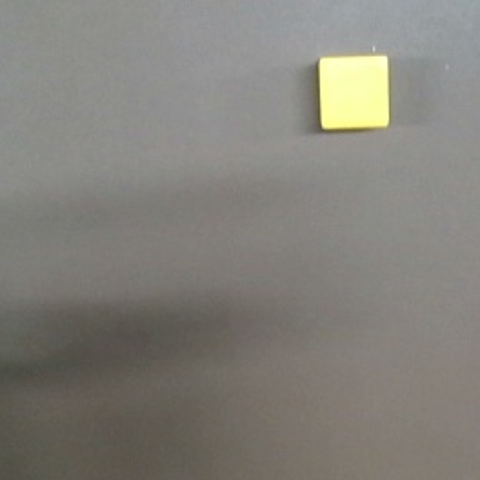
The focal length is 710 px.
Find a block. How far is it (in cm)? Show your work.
Pixel: (353, 91)
Edges: (353, 57), (353, 128)
Size in pixels = 128 − 57 = 71 px
Physical size ≈ 5.2 cm
Depth = focal length × physical size ÷ size in pixels = 710 × 5.2 ÷ 71 = 52.0 cm
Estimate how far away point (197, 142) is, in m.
0.56
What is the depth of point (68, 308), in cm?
60.3
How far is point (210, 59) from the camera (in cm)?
54.4
